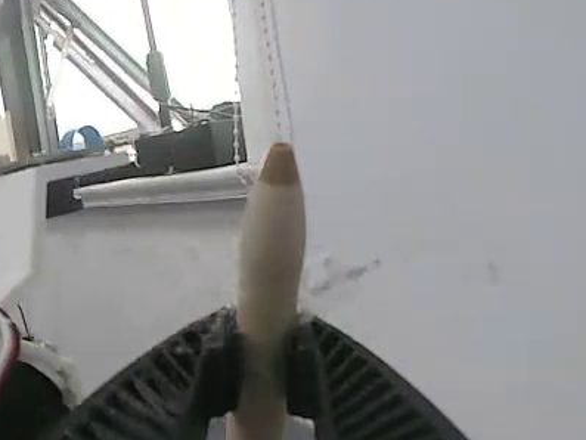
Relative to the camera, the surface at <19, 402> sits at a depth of 15.5 centimetres.
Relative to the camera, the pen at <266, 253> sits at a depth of 11.9 centimetres.
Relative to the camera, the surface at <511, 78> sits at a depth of 47.1 centimetres.
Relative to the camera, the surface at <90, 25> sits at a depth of 118.0 centimetres.
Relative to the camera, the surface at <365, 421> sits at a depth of 9.8 centimetres.
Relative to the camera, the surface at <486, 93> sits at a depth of 48.7 centimetres.
